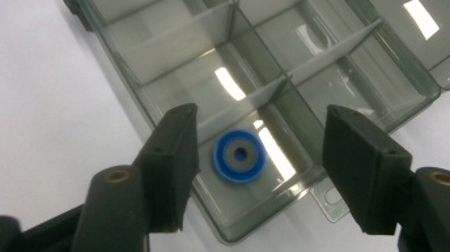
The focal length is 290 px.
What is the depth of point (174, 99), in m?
0.17
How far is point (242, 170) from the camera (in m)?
0.16
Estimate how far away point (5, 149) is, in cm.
15.4
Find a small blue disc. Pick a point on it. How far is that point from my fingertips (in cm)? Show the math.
Where the fingertips would meet: at (257, 122), depth ≈ 11.2 cm
Small blue disc: at (238, 156), depth ≈ 16.0 cm
Ahead = object depth - fingertip depth = 16.0 - 11.2 = 4.8 cm
Right of the fingertips ≈ -0.7 cm
Down from the fingertips ≈ 2.2 cm
Total distance = √(ahead² + right² + down²) = √(4.8² + (-0.7)² + 2.2²) = 5.3 cm
